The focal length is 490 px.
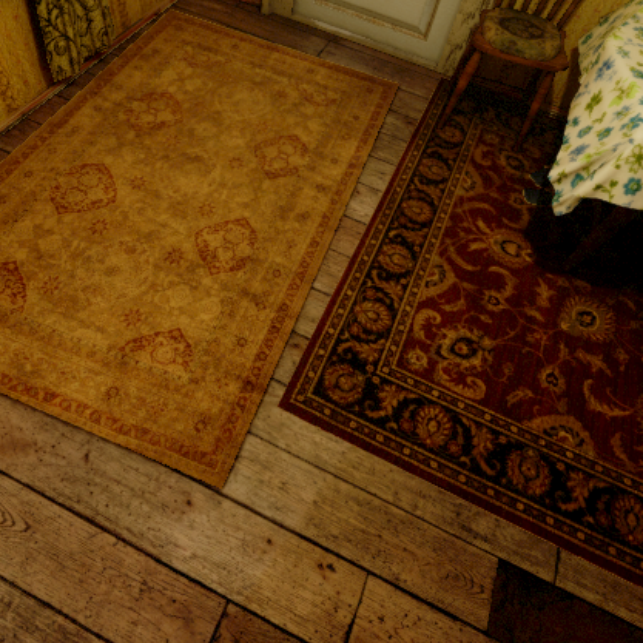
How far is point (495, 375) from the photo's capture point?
2.17m

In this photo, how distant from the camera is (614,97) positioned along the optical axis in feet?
6.35

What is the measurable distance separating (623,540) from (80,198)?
2.65m

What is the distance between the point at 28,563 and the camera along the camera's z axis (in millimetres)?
1609

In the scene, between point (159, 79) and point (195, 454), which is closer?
point (195, 454)

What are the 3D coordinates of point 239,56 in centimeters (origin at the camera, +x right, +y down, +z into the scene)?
(-53, -171, 298)

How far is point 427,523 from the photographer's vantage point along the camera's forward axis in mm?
1860

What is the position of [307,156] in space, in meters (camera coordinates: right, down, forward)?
(-0.08, -0.92, 2.63)

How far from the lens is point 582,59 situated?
237 centimetres

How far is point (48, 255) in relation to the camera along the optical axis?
210cm

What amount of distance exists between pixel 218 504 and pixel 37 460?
2.13 feet

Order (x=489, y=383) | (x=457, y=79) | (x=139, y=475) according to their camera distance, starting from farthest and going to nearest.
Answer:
(x=457, y=79) → (x=489, y=383) → (x=139, y=475)

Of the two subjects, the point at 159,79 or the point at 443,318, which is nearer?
the point at 443,318

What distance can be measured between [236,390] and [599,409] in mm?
1510

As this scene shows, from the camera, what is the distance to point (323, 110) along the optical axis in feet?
9.32

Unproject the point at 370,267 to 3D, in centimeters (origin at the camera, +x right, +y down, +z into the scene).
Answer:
(23, -27, 234)

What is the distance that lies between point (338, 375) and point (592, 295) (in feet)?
4.48

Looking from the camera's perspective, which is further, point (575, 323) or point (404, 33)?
point (404, 33)

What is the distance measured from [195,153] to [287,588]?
2.01 meters

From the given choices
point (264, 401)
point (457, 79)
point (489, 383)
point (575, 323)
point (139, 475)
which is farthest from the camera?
point (457, 79)

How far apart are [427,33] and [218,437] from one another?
9.32 feet

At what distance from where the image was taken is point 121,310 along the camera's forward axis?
2036 mm

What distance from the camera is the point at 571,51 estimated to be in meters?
2.83
